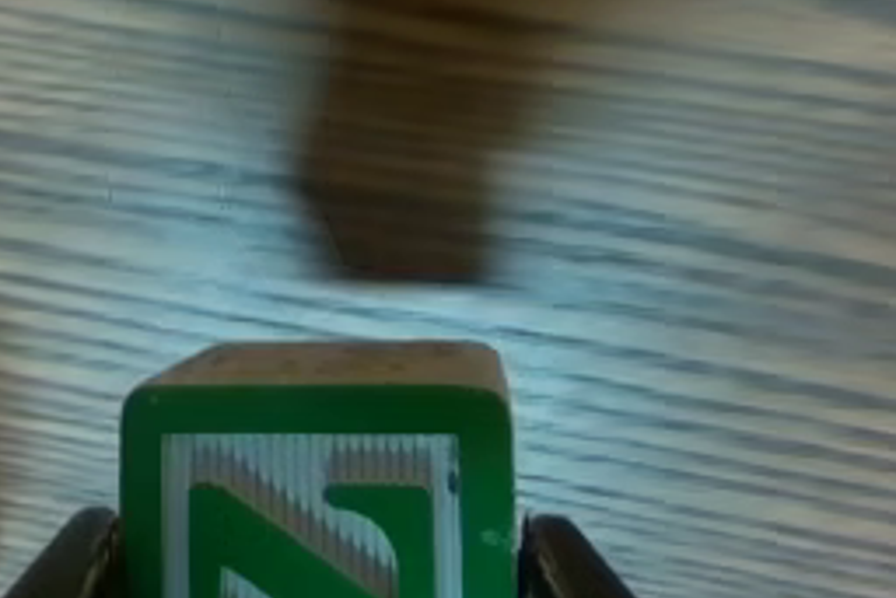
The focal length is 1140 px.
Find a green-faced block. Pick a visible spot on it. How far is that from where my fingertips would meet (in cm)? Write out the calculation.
Where the fingertips would meet: pixel (316, 578), depth ~ 9.5 cm
Green-faced block: pixel (316, 452), depth ~ 8.4 cm
Ahead = object depth - fingertip depth = 8.4 - 9.5 = -1.1 cm
Right of the fingertips ~ 0.0 cm
Down from the fingertips ~ -1.3 cm
Distance = sqrt(ahead**2 + right**2 + down**2) = sqrt((-1.1)**2 + 0.0**2 + (-1.3)**2) = 1.7 cm
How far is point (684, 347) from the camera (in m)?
0.130
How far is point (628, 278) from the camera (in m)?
0.127
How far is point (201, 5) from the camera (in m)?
0.120
